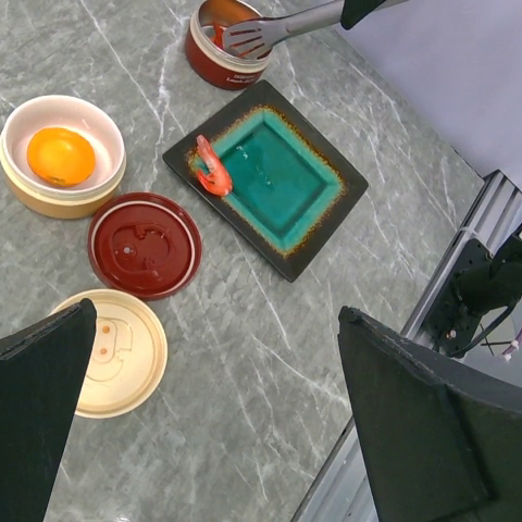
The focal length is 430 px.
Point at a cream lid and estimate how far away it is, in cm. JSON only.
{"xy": [114, 351], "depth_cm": 40.3}
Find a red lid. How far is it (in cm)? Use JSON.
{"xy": [145, 245], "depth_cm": 45.3}
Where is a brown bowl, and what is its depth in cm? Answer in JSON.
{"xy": [212, 67], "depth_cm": 54.5}
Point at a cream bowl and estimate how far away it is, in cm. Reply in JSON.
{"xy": [16, 187], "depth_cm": 39.1}
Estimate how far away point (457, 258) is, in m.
0.63
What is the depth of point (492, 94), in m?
0.68
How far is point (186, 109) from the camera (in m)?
0.54
